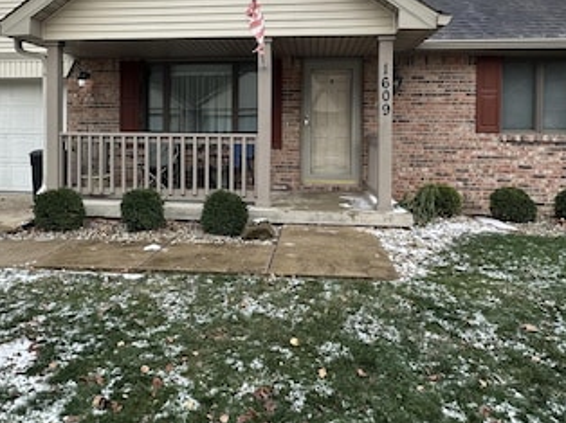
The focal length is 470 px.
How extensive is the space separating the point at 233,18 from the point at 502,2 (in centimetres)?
528

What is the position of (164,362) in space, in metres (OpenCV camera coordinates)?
(-0.77, 0.94, 3.16)

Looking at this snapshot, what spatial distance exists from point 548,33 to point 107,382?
7.86m

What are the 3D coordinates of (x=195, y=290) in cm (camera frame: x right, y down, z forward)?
(-81, 68, 437)

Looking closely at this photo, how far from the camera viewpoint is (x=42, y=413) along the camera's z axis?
104 inches

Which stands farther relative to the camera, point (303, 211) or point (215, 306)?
point (303, 211)

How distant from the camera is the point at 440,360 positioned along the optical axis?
336 centimetres

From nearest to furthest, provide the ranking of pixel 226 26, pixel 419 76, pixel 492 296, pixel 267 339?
pixel 267 339, pixel 492 296, pixel 226 26, pixel 419 76

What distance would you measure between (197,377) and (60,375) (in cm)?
84

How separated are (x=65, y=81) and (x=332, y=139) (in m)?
4.97

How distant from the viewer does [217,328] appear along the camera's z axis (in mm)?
3640

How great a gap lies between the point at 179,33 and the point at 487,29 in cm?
500

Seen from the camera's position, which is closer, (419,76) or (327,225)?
(327,225)

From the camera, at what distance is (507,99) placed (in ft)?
26.2

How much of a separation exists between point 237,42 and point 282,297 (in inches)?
172

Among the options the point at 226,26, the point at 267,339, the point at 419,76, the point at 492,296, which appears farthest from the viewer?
the point at 419,76

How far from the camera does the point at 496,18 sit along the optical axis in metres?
7.76

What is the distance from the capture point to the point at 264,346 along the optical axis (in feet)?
11.2

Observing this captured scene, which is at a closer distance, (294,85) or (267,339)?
(267,339)

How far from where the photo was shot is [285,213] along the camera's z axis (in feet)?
21.5

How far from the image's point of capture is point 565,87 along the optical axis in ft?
26.0

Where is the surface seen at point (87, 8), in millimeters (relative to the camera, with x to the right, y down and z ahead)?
(-2707, -2812, 5928)

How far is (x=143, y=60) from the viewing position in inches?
321
